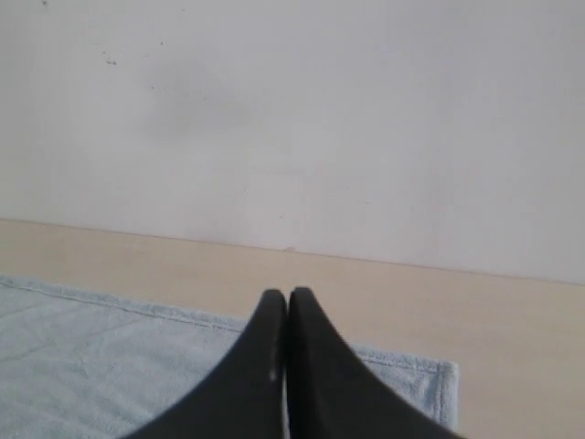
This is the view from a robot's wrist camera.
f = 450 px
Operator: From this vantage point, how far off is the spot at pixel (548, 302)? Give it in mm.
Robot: I'd estimate 634 mm.
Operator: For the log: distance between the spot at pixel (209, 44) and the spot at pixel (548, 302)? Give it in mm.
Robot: It's about 606 mm.
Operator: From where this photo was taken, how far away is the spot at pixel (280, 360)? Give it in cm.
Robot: Somewhere near 8.5 cm.
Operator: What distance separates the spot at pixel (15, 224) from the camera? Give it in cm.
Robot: It's about 93.2 cm away.
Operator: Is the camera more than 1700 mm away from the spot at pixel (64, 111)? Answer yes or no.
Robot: no
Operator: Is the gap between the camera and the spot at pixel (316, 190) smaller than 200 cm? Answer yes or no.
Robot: yes
